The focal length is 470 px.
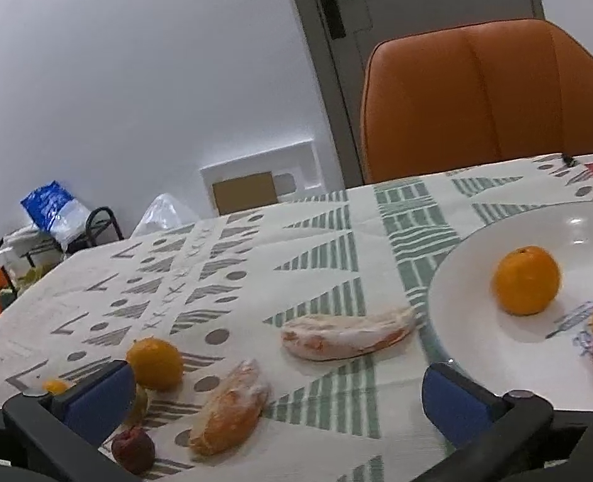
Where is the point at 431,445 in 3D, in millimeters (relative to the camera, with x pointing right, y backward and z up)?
(66, -204, -97)

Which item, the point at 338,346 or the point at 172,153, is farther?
the point at 172,153

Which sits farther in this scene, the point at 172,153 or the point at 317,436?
the point at 172,153

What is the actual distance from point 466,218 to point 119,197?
5.958 ft

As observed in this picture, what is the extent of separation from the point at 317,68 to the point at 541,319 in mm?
1545

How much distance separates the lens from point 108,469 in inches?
2.40

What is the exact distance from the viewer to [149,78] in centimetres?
172.2

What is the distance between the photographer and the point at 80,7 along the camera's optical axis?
5.284 feet

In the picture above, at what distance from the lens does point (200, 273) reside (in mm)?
448

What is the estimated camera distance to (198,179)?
6.157ft

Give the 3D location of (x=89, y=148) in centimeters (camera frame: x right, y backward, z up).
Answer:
(-89.5, -187.4, 40.6)

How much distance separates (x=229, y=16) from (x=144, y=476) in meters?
1.679

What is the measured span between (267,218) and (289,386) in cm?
29.2

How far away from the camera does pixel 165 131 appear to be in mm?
1809

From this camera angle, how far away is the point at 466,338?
0.777 ft

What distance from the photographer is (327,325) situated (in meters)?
0.295

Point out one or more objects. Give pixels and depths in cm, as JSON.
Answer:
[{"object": "patterned tablecloth", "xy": [327, 241], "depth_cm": 43.5}, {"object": "dark red fruit", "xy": [133, 450], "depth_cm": 23.1}, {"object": "orange chair", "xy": [493, 96], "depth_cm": 73.7}]
